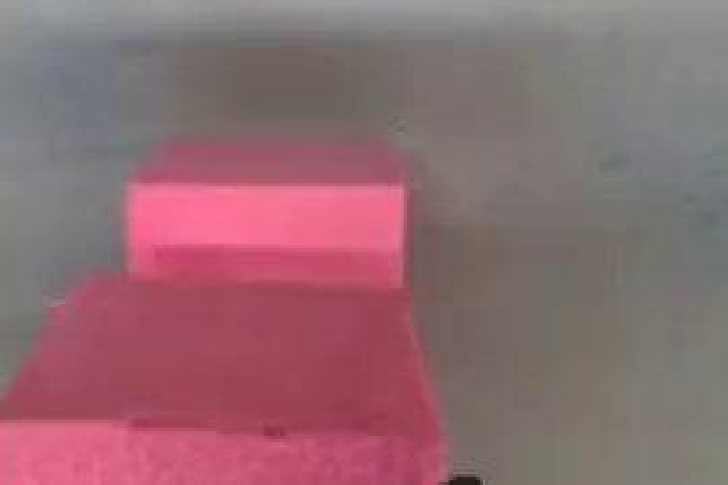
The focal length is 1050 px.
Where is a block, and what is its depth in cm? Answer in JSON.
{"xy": [217, 206], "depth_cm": 22.8}
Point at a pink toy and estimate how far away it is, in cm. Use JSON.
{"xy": [211, 448], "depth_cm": 12.1}
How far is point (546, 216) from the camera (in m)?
0.289
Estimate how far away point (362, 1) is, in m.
0.277
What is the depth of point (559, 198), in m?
0.288
